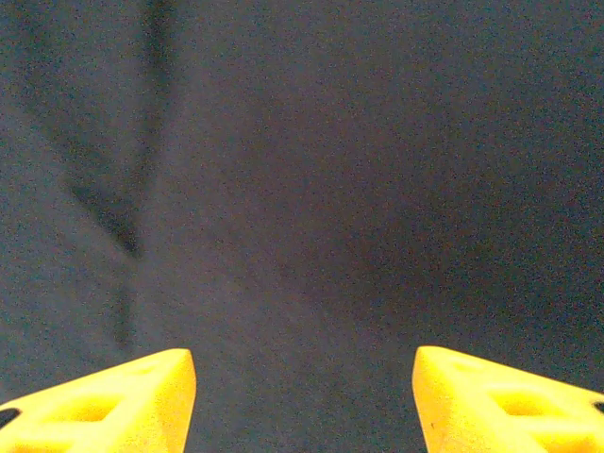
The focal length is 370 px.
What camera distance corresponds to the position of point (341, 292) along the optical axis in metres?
0.17

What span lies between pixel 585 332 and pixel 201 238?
0.17 meters

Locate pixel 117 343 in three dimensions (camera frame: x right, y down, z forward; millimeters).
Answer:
(-100, 65, 205)

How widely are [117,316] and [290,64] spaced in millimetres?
161

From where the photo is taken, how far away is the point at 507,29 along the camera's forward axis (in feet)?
0.47

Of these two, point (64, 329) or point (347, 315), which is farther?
point (64, 329)

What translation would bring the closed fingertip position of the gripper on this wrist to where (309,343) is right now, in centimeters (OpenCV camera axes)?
(0.4, 1.9, 7.8)

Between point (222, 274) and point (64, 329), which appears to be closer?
point (222, 274)

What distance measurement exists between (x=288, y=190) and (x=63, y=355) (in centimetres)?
16.9

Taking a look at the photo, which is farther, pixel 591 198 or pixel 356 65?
pixel 356 65

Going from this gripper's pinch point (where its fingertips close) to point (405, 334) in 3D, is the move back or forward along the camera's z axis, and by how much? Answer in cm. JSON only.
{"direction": "forward", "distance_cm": 6.5}

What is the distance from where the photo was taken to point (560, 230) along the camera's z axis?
0.458ft

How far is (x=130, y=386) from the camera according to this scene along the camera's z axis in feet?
0.23

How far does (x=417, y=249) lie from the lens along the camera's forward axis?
0.16 meters

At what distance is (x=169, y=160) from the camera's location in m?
0.19

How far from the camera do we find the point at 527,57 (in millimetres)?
142

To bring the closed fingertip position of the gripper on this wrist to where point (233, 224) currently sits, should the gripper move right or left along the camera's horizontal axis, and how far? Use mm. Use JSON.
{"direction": "left", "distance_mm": 33}

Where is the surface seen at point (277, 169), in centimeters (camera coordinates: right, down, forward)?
(-0.9, -2.7, 17.4)

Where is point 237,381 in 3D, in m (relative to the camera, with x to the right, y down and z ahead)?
(-0.030, 0.076, 0.183)

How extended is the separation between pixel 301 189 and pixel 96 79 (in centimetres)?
13.5

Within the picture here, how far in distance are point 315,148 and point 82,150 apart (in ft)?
0.45

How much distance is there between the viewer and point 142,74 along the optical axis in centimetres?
19.5

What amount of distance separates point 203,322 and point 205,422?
0.171ft

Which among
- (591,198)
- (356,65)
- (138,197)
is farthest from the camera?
(138,197)

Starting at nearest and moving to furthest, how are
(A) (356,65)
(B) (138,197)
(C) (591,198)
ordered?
(C) (591,198) → (A) (356,65) → (B) (138,197)

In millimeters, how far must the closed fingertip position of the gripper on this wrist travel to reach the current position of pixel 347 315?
76

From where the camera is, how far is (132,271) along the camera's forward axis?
200mm
